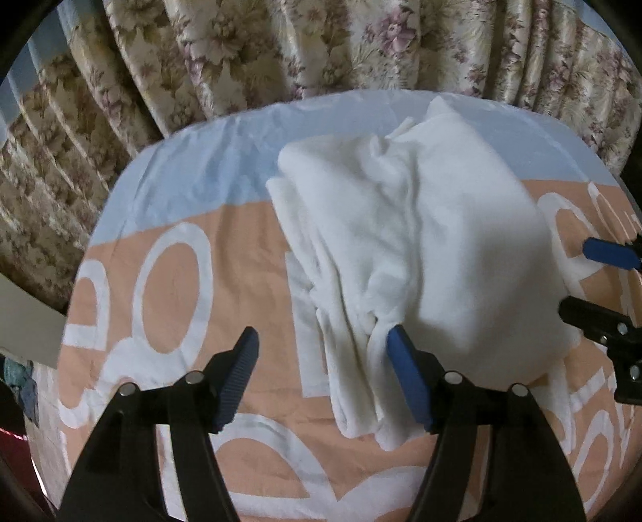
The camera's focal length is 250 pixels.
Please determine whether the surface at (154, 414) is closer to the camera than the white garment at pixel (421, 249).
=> Yes.
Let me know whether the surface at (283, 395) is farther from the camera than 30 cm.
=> No.
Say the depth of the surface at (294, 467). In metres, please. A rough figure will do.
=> Roughly 0.11 m.
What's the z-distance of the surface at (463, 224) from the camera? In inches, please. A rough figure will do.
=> Roughly 5 in.
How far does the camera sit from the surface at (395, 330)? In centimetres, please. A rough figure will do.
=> Roughly 11 cm.
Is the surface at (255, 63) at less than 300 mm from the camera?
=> No.
